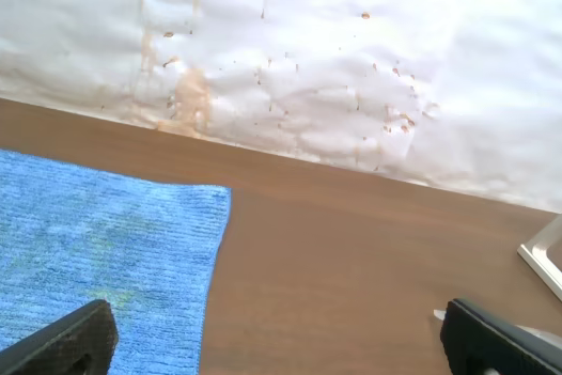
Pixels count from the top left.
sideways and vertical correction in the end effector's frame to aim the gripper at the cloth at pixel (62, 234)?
Move the gripper 8.5 inches to the left and 4.4 inches down.

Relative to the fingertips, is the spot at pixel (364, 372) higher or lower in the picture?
In the picture, the spot at pixel (364, 372) appears lower than the fingertips.

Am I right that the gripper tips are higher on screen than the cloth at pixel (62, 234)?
No.

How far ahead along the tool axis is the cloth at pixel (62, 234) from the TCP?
That'd be 7.8 inches.

